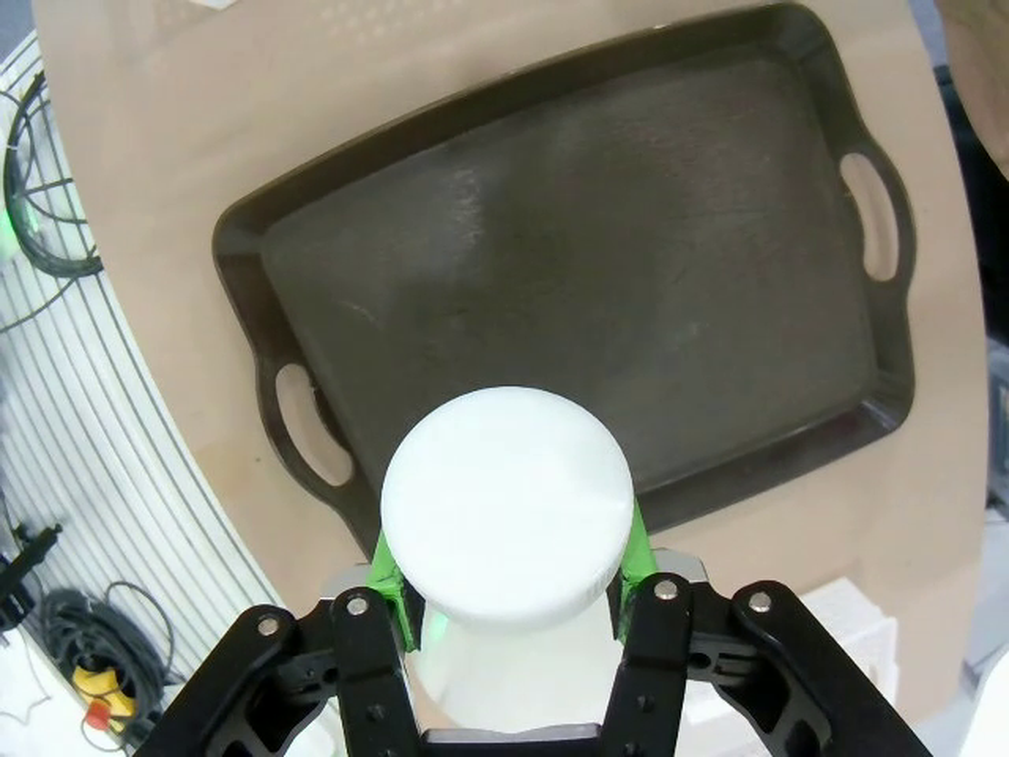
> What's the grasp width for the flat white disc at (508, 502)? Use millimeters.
50 millimeters or so.
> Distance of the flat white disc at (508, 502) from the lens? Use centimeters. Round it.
About 11 centimeters.
